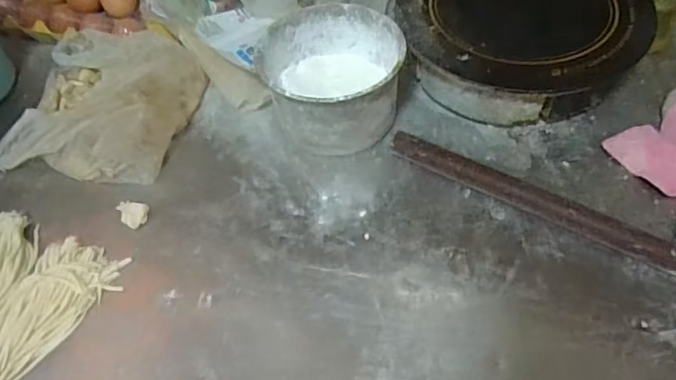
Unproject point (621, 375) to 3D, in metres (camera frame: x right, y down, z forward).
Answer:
(0.233, 0.153, 0.445)

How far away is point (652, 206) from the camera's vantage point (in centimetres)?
53.3

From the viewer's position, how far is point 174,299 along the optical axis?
1.714 ft

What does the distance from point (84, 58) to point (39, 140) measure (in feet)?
0.441

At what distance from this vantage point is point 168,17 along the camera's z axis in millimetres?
690

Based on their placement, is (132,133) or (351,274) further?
(132,133)

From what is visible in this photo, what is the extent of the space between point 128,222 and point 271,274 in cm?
16.3

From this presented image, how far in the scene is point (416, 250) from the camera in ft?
1.744

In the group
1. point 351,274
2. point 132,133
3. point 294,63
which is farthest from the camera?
point 294,63

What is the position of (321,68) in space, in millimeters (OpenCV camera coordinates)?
(-19, -147, 662)

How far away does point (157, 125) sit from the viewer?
0.596 meters

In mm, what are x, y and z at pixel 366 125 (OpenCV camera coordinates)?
(30, -68, 576)

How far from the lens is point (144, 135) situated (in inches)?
22.95

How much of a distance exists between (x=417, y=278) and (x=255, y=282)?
0.508 ft

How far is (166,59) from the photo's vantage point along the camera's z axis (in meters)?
0.631

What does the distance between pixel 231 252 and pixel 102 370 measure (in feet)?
0.497

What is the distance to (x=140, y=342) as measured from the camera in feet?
1.637

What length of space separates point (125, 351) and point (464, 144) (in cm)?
39.7

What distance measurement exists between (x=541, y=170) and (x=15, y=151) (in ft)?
1.906

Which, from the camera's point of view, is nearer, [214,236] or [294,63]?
[214,236]

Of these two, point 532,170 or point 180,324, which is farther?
point 532,170

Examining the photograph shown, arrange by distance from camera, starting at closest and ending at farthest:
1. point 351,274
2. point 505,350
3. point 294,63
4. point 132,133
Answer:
1. point 505,350
2. point 351,274
3. point 132,133
4. point 294,63

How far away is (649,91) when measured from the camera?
626 millimetres
